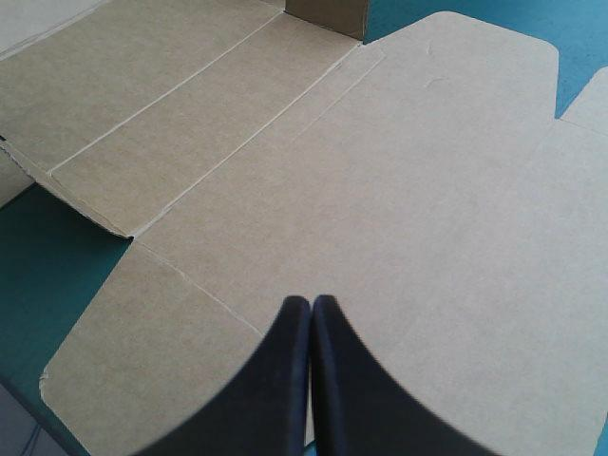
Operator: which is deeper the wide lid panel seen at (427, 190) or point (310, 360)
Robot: The wide lid panel seen at (427, 190).
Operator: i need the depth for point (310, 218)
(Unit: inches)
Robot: Around 12.7 inches.
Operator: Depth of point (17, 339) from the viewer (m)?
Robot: Around 0.277 metres.
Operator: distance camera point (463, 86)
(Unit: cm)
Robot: Around 40.4 centimetres.
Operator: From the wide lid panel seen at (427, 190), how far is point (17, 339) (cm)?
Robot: Around 27.7 centimetres.
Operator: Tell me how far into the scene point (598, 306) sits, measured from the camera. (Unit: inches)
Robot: Around 11.0 inches.
